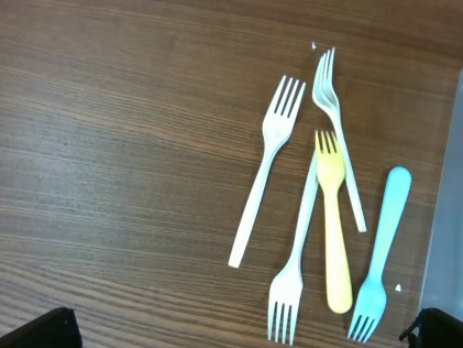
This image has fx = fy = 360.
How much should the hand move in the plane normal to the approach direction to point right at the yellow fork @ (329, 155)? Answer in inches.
Right 2.8 inches, then down 1.3 inches.

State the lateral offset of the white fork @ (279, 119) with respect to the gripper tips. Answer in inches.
Right 1.1 inches.

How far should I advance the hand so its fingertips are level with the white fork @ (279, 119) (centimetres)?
24.6 centimetres.

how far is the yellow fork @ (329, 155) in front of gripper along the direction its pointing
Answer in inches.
9.0 inches.

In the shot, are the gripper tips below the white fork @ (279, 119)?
Yes.

